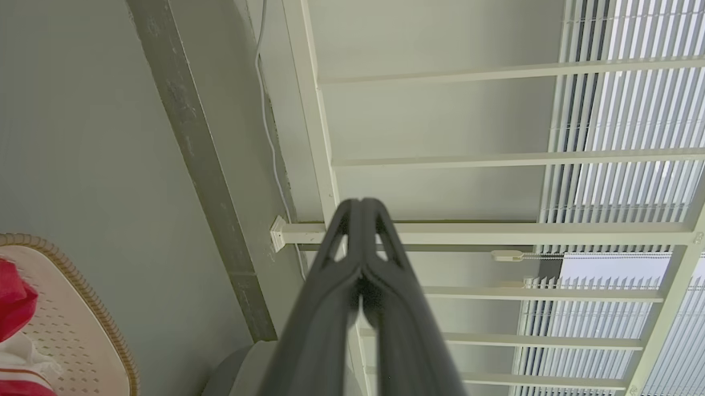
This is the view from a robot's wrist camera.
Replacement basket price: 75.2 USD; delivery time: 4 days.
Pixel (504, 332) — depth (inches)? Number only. 47.1
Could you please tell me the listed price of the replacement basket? It is 75.2 USD.
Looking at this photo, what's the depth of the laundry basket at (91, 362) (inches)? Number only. 17.0
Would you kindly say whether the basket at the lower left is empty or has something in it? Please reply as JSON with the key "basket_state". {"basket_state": "has something in it"}
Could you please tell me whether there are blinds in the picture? Yes, there are blinds in the picture.
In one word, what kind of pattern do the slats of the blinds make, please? Stripes
